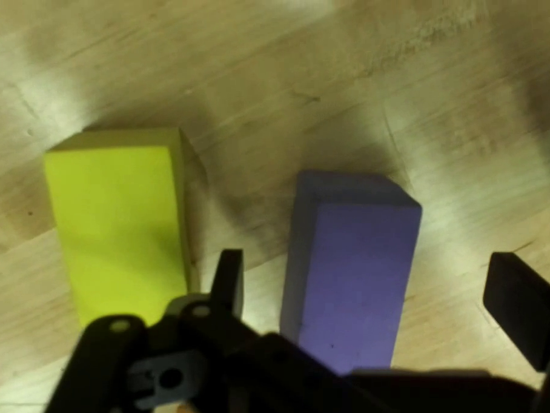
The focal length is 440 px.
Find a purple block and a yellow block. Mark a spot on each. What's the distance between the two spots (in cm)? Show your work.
Purple block: at (355, 213), depth: about 14.6 cm
Yellow block: at (112, 168), depth: about 13.0 cm
Gap across the image: about 7.5 cm
Depth gap = 14.6 - 13.0 = 1.6 cm
Distance = sqrt(gap across the image^2 + depth gap^2) = sqrt(7.5^2 + 1.6^2) = 7.7 cm
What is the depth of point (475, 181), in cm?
18.8
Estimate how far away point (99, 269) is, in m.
0.141
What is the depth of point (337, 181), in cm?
16.5
